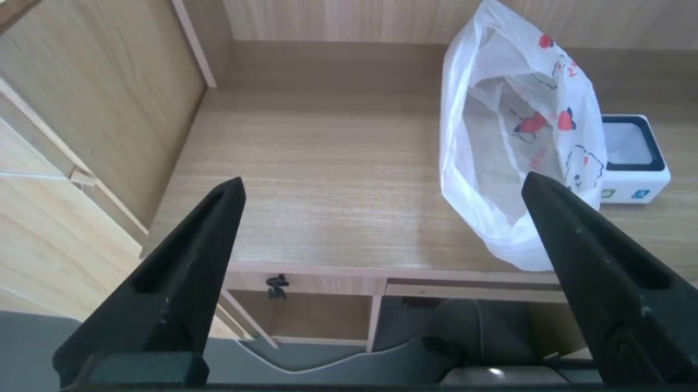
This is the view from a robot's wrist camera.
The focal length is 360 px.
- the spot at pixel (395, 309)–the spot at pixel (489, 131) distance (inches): 28.2
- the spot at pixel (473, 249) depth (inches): 18.3
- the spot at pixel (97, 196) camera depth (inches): 17.0
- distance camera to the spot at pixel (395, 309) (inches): 44.5
